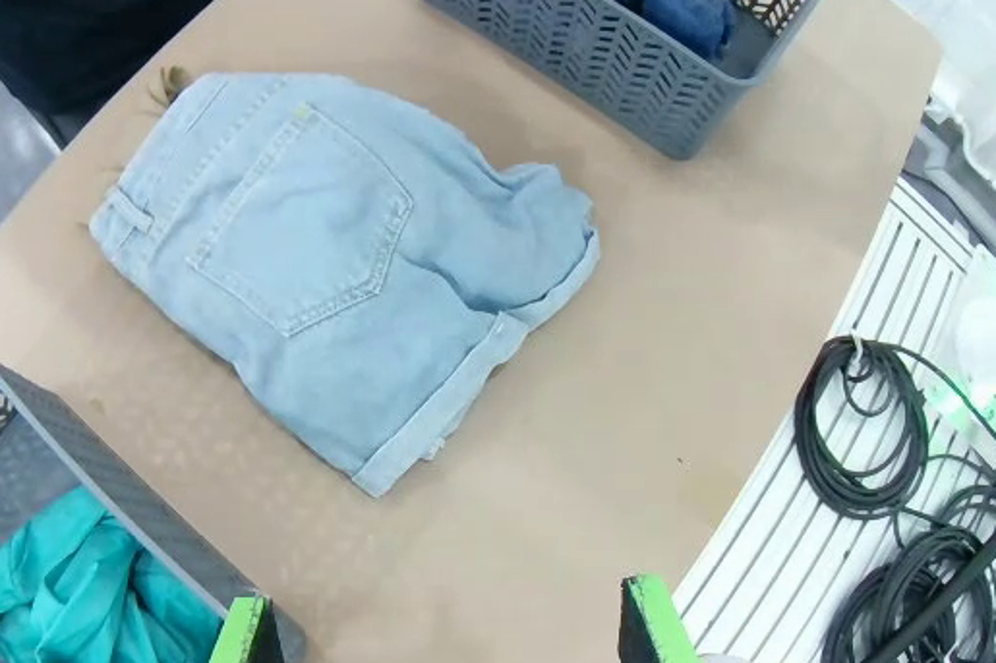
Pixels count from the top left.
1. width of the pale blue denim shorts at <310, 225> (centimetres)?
20.7 cm.
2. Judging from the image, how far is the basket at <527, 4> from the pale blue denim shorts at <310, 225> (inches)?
9.5 in.
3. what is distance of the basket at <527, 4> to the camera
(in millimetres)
465 mm.
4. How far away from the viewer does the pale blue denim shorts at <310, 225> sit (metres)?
0.418 m.
